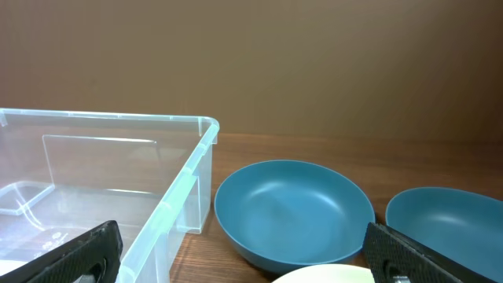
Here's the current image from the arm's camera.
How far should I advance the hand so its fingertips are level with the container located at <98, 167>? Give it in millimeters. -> 276 millimeters
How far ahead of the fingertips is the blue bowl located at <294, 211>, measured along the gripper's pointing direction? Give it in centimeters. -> 22.9 centimeters
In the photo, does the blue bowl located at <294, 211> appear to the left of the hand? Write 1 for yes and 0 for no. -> 0
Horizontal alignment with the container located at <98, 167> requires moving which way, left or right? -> left
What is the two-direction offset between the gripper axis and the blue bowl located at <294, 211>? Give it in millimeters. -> right 65 millimeters; down 182 millimeters
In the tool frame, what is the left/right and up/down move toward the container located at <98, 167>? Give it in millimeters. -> left 242 millimeters; down 136 millimeters
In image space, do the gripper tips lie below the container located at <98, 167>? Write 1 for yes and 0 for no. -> 1
